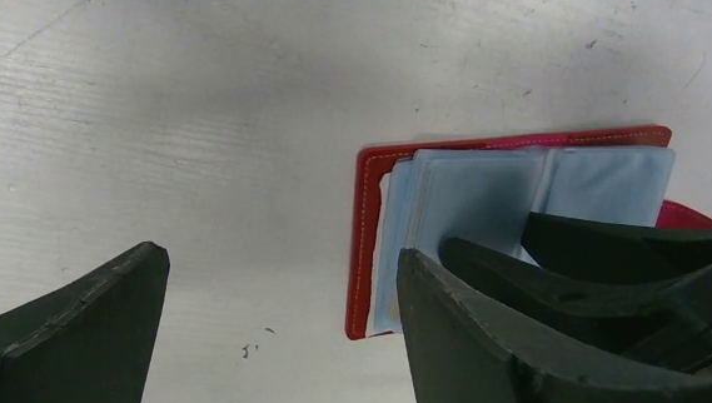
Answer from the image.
Prompt: Under 170 millimeters from the camera, the spot at 482,102?
Response: No.

Prompt: Under 320 millimeters from the camera, the spot at 646,308?
Response: Yes.

Prompt: Under 510 millimeters from the camera, the spot at 404,3?
Response: Yes.

Prompt: Under 200 millimeters from the camera, the spot at 496,192?
Response: No.

